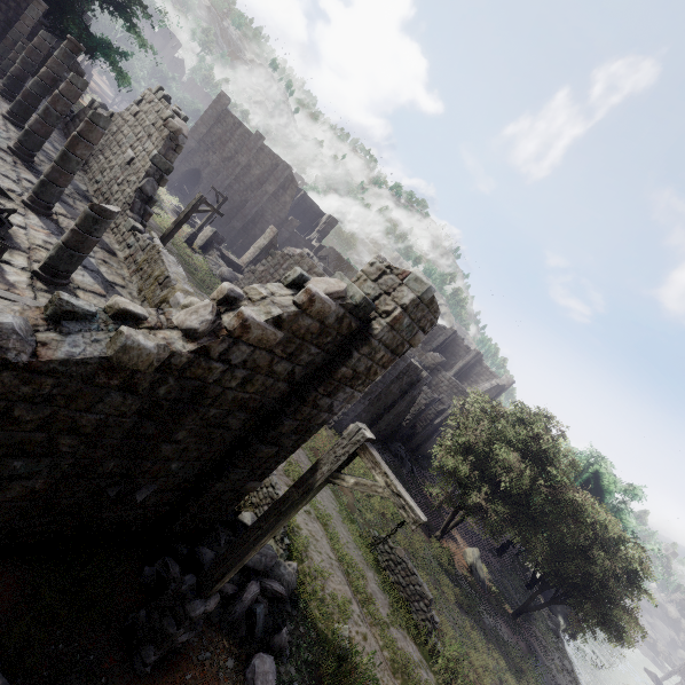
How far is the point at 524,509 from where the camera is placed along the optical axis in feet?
55.5

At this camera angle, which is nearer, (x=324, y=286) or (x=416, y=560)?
(x=324, y=286)

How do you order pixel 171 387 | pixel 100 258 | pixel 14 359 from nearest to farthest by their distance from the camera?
pixel 14 359 < pixel 171 387 < pixel 100 258

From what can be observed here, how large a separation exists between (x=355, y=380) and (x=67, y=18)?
31235mm

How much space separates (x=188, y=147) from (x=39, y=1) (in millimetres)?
22425

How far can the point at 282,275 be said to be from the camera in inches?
1003

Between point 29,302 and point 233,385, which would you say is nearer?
point 233,385

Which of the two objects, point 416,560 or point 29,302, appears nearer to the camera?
point 29,302

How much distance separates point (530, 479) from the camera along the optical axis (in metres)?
16.0

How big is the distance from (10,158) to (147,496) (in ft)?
40.3

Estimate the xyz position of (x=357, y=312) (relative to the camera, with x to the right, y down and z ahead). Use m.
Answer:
(0.27, -0.52, 6.16)

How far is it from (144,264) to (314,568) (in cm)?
1014

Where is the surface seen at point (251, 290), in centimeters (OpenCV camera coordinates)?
(-134, -78, 545)

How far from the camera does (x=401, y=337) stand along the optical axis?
7.02 metres

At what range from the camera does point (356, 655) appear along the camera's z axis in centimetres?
806

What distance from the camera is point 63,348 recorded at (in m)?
3.88

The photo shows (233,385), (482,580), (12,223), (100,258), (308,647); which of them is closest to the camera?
(233,385)

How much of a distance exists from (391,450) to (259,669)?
882 inches

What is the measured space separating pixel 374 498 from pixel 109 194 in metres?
16.7

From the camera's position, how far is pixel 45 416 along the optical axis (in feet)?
13.6

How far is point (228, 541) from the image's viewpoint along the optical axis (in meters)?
8.38

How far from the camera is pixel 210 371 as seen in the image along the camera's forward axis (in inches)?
203

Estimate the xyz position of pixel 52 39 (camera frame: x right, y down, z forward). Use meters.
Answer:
(-12.25, -12.83, 15.66)
